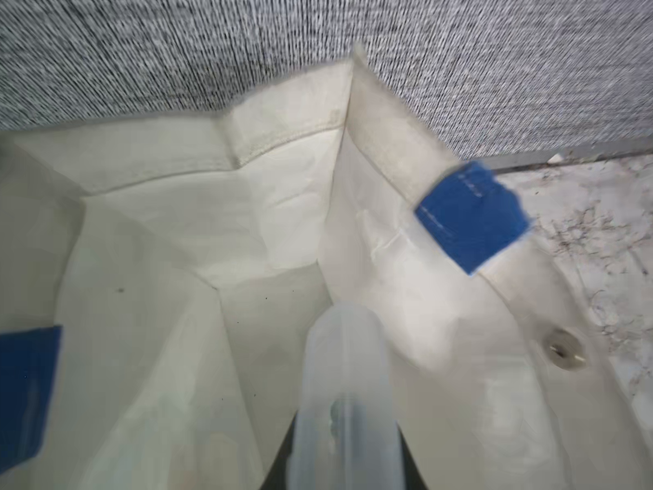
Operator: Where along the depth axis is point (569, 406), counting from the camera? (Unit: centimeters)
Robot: Roughly 10.9 centimetres.
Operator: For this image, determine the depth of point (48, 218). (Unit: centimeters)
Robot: Roughly 10.0 centimetres.
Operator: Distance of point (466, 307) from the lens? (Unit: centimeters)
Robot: Roughly 14.7 centimetres.
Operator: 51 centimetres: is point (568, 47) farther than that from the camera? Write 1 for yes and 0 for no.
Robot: 0
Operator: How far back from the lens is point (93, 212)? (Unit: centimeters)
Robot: Roughly 11.6 centimetres.
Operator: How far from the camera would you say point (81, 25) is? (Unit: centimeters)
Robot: Roughly 19.6 centimetres.
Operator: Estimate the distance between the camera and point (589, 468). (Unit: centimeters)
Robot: Roughly 10.2 centimetres.
